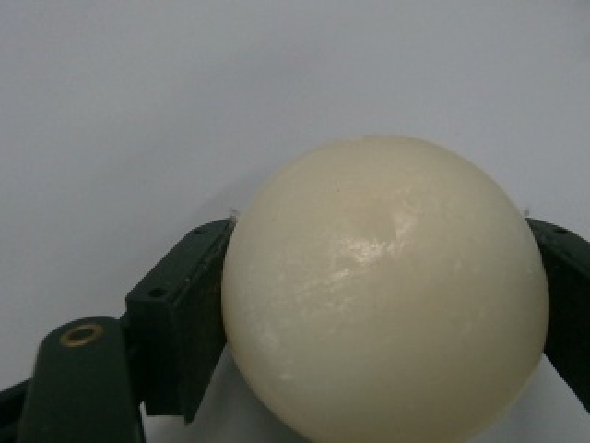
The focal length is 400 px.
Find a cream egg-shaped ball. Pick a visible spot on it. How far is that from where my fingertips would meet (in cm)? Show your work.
Where the fingertips would meet: pixel (368, 248), depth ≈ 11.4 cm
Cream egg-shaped ball: pixel (386, 290), depth ≈ 6.7 cm
Ahead = object depth − fingertip depth = 6.7 − 11.4 = -4.7 cm
Right of the fingertips ≈ -0.1 cm
Down from the fingertips ≈ 0.4 cm
Total distance = √(ahead² + right² + down²) = √((-4.7)² + (-0.1)² + 0.4²) = 4.7 cm
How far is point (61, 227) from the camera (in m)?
0.112
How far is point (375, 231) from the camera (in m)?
0.070
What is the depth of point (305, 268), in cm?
7.0
